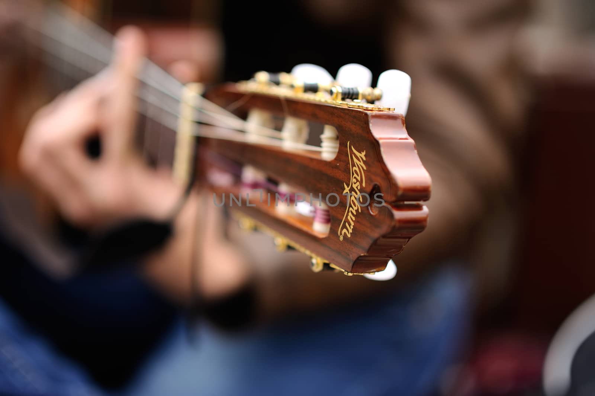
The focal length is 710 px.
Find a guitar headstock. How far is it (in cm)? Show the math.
Pixel: (329, 174)
Edge pixels: (222, 86), (411, 237)
Apparent size = √((411 - 222)² + (237 - 86)²) = 242 px
True size ≈ 11.1 cm
Depth = focal length × true size / apparent size = 710 × 11.1 / 242 = 32.6 cm
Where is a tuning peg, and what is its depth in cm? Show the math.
Pixel: (395, 90)
Edge pixels: (391, 69), (399, 112)
Apparent size = √((399 - 391)² + (112 - 69)²) = 44 px
True size ≈ 1.9 cm
Depth = focal length × true size / apparent size = 710 × 1.9 / 44 = 30.7 cm
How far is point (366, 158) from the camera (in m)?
0.30
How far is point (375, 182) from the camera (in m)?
0.29
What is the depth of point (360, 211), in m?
0.30
